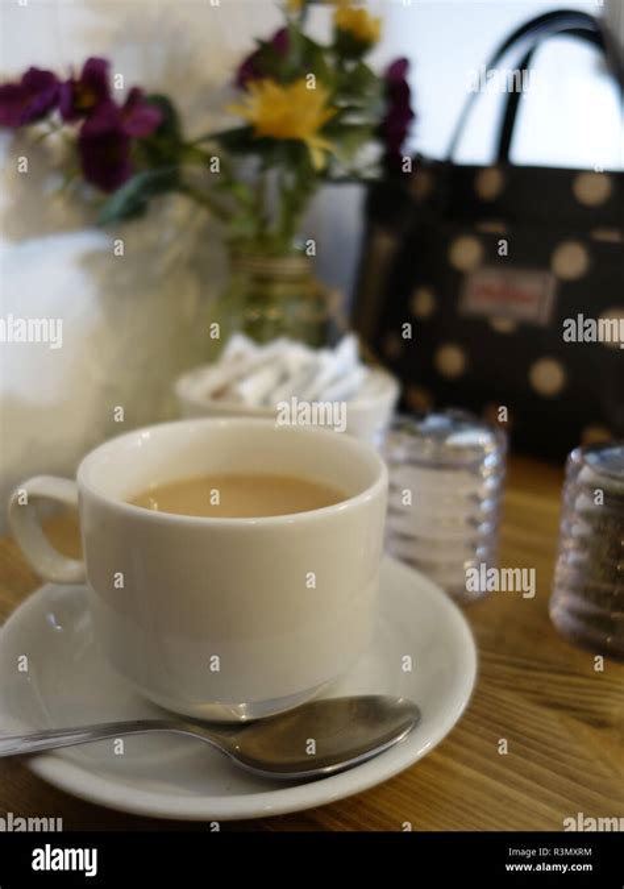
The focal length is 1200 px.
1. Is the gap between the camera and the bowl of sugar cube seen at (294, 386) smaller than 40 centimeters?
no
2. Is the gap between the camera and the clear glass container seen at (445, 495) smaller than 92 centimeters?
yes
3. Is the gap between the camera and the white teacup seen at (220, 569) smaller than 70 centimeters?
yes
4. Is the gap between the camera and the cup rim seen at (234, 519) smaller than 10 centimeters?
no
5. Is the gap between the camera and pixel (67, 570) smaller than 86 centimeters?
yes
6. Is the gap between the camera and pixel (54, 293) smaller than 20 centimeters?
no
